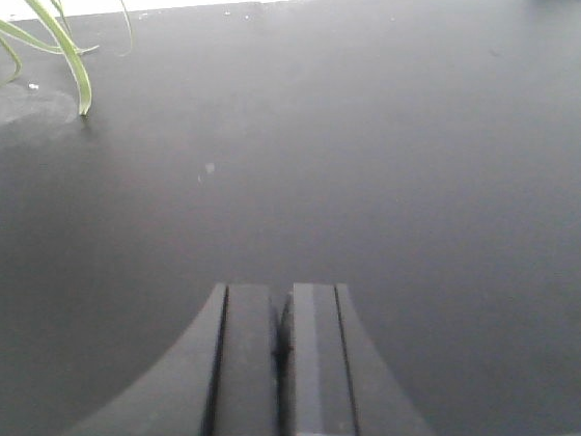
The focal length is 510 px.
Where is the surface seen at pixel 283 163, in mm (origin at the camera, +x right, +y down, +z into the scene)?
(-6, -46, 430)

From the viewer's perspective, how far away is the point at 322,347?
9.6 centimetres

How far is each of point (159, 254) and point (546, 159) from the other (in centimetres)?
30.7

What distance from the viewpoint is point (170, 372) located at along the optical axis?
0.087 meters

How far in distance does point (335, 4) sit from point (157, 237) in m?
0.574

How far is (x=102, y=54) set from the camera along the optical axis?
2.213 ft

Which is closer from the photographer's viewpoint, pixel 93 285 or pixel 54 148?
pixel 93 285

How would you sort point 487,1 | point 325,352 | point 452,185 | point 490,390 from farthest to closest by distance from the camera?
point 487,1
point 452,185
point 490,390
point 325,352

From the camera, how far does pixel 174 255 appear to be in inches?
13.72

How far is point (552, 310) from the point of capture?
0.297 meters

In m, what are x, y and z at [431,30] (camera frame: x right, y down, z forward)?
(0.184, -0.246, 0.665)

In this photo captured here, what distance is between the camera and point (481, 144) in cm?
43.0

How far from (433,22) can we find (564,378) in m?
0.555

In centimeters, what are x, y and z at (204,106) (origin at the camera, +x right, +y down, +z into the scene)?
(-8.9, -11.7, 52.9)

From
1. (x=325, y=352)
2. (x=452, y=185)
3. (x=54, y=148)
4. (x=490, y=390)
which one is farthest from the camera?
(x=54, y=148)

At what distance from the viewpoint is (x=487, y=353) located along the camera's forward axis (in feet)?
0.892

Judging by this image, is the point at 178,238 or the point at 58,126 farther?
the point at 58,126

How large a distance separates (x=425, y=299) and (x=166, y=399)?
24.2 centimetres

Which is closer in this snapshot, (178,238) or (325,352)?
(325,352)

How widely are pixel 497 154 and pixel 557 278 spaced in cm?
13.6

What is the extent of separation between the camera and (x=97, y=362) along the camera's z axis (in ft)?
0.923

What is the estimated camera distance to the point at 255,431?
0.080 meters

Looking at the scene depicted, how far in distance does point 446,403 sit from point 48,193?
1.112 ft
